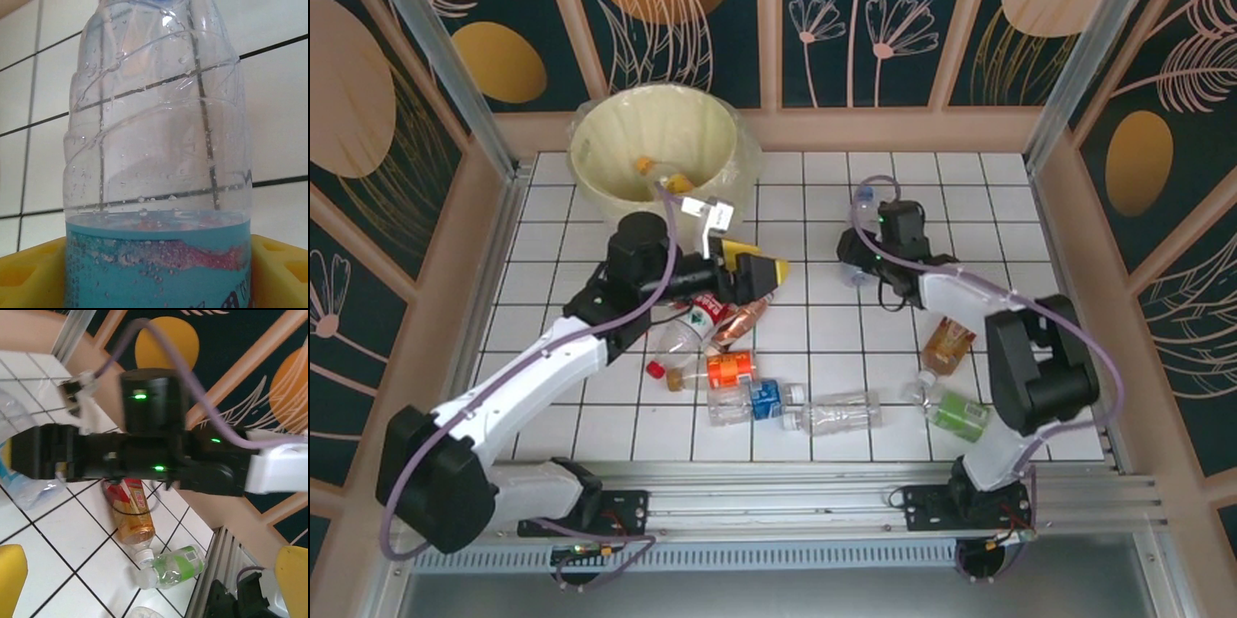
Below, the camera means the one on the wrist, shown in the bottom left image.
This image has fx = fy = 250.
- How far ahead, along the approach direction, is the red label seen at column 131, row 515 from the gripper fingers? Tell me briefly.
- Approx. 299 mm.
